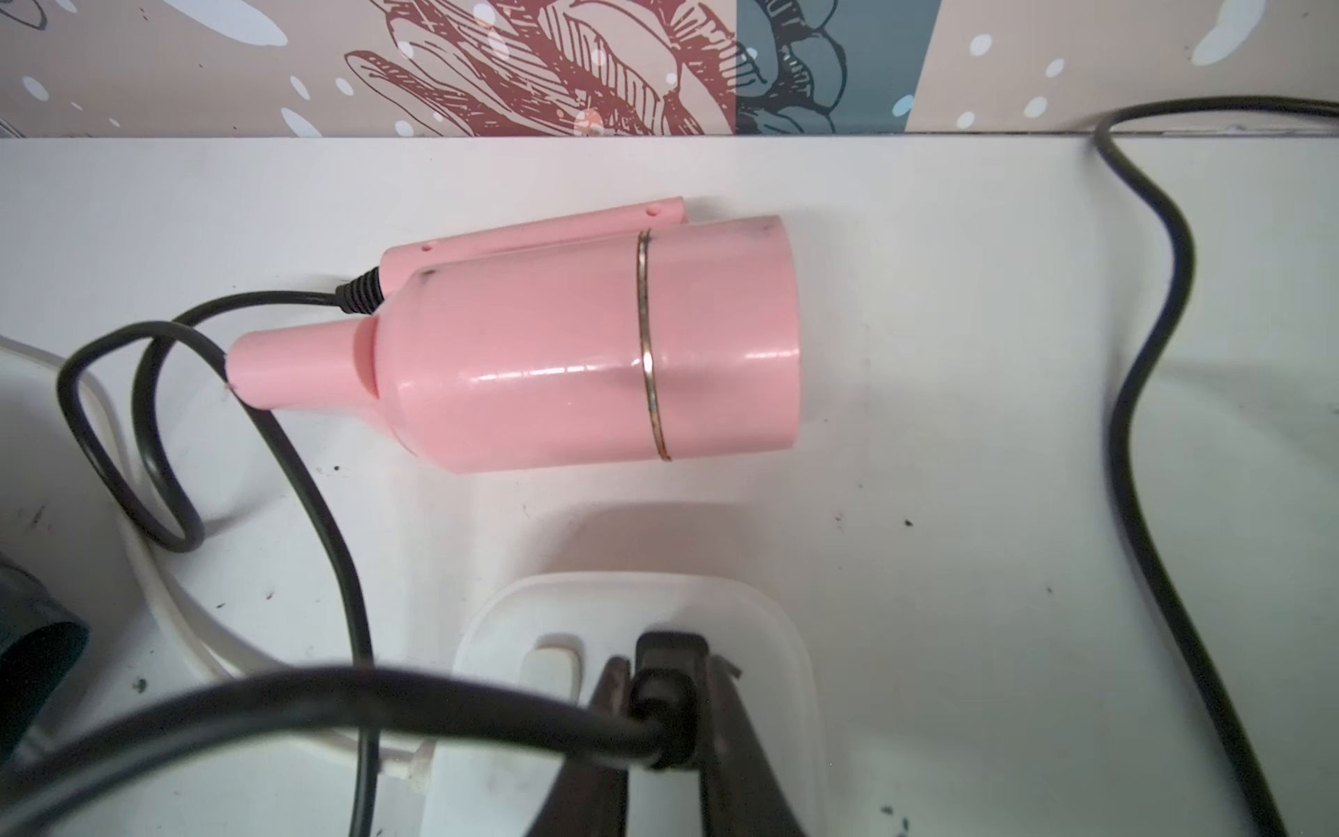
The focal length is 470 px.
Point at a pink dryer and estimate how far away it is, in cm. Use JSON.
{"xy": [579, 348], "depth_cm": 12.2}
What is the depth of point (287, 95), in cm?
28.7
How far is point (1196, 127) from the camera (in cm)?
20.6
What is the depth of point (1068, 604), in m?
0.141
